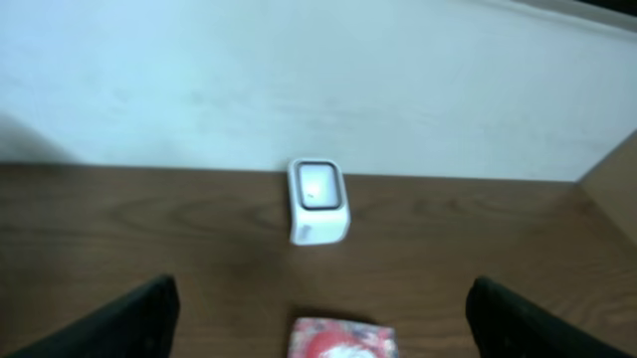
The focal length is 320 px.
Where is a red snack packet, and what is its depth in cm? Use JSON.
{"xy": [325, 338], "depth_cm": 37.1}
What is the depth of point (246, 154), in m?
0.579
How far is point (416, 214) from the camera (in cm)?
64.1
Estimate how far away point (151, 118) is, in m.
0.490
